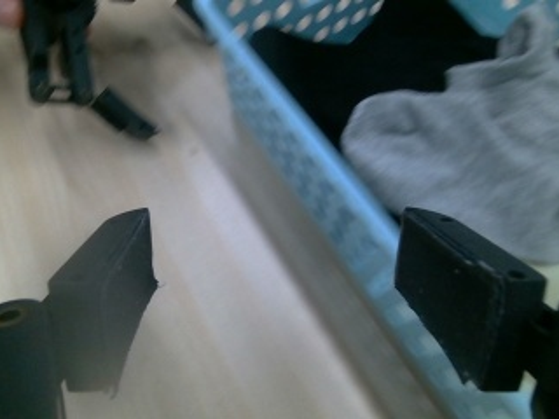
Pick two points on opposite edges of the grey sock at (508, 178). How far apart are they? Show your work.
Actual size ≈ 11.2 cm
Endpoints: (448, 72), (556, 262)
Size in the image = √((556 - 448)² + (262 - 72)²) = 219 px
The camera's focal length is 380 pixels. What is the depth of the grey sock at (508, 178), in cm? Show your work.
Depth = focal length · actual size / size in the image = 380 · 11.2 / 219 = 19.4 cm
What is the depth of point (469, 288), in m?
0.07
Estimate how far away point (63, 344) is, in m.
0.07
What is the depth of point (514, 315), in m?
0.07
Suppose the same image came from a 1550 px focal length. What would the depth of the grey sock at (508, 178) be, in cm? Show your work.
Depth = focal length · actual size / size in the image = 1550 · 11.2 / 219 = 79.3 cm
